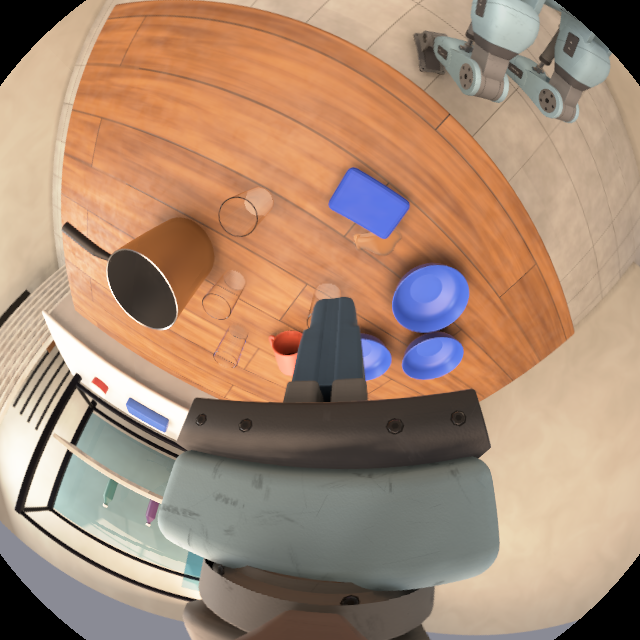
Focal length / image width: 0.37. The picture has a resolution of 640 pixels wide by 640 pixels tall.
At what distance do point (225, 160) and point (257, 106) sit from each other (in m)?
0.122

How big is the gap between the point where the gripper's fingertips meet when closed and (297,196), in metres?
0.366

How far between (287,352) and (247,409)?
61.8 cm

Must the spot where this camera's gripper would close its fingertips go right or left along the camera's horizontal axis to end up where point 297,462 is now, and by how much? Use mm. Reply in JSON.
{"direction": "left", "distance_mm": 16}

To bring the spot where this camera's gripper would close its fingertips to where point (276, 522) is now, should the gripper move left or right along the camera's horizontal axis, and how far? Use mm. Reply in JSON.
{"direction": "left", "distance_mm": 21}

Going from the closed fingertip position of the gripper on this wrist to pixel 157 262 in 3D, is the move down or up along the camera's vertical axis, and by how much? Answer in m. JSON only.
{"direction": "up", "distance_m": 0.098}

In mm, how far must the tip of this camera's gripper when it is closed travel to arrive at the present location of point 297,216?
369

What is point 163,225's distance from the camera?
39.1cm

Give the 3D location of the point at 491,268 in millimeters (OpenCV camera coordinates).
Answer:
(399, -120, 448)

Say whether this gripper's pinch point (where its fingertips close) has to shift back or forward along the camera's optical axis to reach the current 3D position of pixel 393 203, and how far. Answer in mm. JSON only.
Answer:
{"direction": "forward", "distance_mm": 239}

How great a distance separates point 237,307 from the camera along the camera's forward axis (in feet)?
1.969

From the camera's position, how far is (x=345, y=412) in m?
0.063

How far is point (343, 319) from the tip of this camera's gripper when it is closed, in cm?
2.8

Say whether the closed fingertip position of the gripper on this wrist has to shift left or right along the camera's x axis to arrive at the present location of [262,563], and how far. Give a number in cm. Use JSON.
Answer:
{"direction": "left", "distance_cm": 2.4}

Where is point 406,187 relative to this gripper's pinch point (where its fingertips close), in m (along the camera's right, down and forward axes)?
(0.148, -0.246, 0.241)

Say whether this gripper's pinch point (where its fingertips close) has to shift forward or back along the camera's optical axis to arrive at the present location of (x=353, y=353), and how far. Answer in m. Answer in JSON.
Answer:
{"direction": "back", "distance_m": 0.043}

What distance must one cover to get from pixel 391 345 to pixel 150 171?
75.2 centimetres

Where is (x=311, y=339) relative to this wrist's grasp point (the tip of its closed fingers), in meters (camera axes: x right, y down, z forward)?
(-0.014, 0.005, -0.033)

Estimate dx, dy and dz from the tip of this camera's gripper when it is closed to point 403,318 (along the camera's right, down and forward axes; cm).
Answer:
(18.0, -0.6, 39.2)

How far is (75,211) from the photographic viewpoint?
1.327ft
